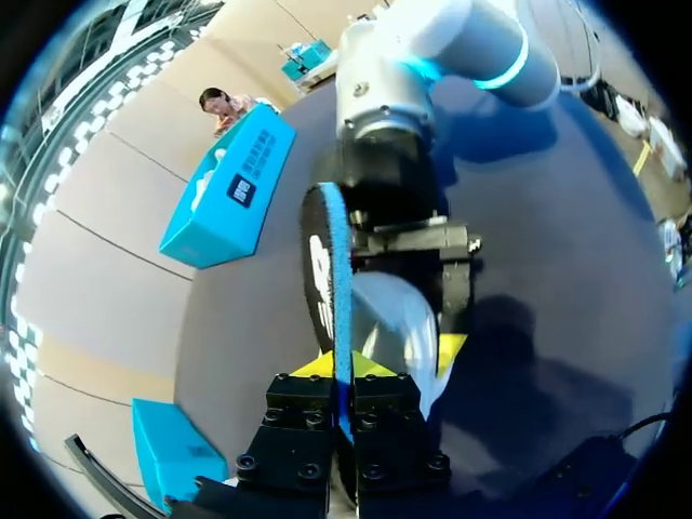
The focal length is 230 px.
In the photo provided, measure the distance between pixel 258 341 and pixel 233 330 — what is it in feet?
0.275

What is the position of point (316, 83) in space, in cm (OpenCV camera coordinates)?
(-21.6, -139.2, 134.6)

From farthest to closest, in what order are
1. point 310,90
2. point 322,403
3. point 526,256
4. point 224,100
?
point 310,90, point 224,100, point 526,256, point 322,403

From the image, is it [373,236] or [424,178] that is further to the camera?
[373,236]

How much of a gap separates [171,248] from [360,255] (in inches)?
18.48

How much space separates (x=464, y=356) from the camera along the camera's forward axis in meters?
0.169

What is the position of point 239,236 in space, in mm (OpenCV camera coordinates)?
(-191, -52, 384)

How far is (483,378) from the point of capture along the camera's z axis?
0.151 m

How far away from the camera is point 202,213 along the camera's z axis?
1.050ft

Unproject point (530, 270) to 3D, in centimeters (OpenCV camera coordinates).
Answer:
(17.0, 0.6, 15.8)

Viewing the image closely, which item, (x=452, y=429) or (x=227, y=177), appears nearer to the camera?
(x=452, y=429)

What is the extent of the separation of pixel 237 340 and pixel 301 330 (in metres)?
0.152

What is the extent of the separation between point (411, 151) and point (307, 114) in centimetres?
59.8

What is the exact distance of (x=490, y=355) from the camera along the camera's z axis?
156mm

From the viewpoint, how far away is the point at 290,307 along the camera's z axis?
305 millimetres

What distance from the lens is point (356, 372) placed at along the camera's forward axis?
0.310 ft

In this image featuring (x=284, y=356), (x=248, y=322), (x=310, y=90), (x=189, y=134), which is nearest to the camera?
(x=284, y=356)

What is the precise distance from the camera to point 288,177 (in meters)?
0.452

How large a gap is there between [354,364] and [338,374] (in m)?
0.012

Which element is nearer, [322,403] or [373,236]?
[322,403]

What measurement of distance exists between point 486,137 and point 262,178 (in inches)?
16.39

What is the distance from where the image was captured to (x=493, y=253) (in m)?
0.185

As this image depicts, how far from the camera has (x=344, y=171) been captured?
110mm
